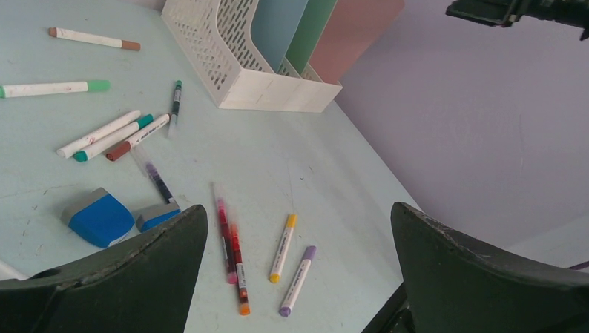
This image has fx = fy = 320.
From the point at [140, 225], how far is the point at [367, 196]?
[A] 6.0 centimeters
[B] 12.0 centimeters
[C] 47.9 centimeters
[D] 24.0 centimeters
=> C
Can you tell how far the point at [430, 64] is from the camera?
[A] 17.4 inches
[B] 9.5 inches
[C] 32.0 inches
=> C
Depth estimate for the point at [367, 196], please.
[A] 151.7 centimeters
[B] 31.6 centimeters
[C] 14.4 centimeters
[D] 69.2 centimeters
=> D
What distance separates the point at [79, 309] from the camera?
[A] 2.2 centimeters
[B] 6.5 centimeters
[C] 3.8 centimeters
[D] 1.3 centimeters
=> B
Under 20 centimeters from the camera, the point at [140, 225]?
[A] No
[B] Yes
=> A
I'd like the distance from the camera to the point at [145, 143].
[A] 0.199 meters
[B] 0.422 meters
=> B
